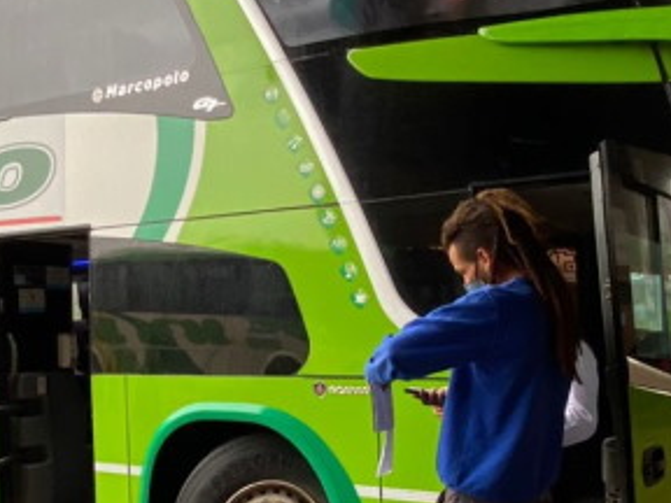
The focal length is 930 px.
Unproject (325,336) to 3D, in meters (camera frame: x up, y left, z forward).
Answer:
(-0.40, 0.06, 4.41)

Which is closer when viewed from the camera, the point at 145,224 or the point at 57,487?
the point at 145,224

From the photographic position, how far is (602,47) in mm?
3779

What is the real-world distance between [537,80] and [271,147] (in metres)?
1.31

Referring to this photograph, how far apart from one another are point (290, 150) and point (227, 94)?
48 centimetres

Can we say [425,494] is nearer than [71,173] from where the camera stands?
Yes

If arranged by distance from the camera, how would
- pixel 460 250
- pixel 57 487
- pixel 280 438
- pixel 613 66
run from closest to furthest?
pixel 460 250 < pixel 613 66 < pixel 280 438 < pixel 57 487

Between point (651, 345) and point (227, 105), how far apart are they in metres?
2.38

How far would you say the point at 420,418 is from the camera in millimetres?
4207

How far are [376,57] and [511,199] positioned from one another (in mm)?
1474

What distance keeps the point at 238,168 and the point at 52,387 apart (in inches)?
93.7

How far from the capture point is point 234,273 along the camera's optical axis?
4.66m

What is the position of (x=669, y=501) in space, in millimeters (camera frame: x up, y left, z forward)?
(-786, -1035, 3056)

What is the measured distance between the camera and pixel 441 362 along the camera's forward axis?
274 cm

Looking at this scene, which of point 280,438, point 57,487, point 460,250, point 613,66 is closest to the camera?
point 460,250

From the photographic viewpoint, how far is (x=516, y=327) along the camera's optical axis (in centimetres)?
285

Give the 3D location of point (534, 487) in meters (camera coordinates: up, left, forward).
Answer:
(-0.71, -0.59, 2.88)

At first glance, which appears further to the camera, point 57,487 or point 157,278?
point 57,487

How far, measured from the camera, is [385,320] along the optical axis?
426cm

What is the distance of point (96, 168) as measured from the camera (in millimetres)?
5074

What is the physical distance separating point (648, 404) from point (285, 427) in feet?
6.45

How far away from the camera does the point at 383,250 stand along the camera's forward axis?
4277 millimetres

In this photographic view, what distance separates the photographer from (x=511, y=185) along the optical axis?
4.07m
